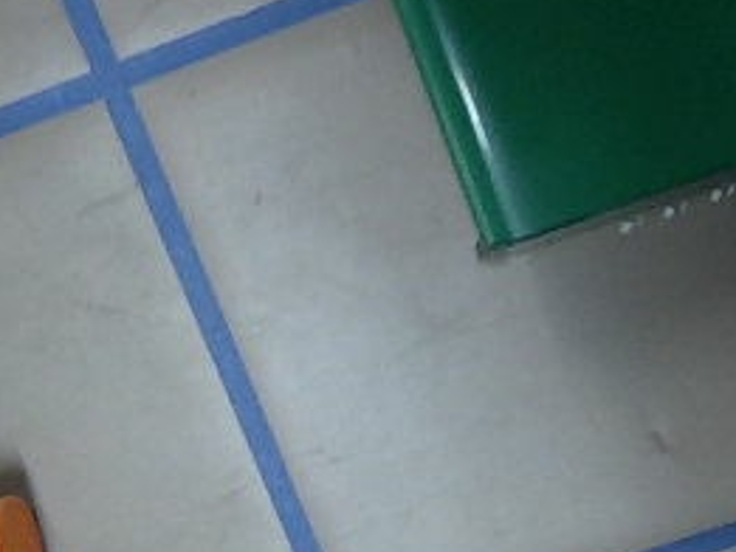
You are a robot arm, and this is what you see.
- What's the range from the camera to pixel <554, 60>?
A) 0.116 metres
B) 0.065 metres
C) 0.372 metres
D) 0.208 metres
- C) 0.372 metres
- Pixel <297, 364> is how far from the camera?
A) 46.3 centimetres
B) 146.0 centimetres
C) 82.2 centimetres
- A) 46.3 centimetres
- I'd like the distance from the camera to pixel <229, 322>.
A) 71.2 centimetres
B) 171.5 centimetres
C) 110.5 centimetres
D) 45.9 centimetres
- D) 45.9 centimetres
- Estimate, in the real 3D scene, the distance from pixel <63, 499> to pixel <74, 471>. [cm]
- 1.2 centimetres
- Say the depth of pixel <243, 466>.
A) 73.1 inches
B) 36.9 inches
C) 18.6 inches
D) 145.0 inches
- C) 18.6 inches
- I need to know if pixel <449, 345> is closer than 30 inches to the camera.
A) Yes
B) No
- A) Yes
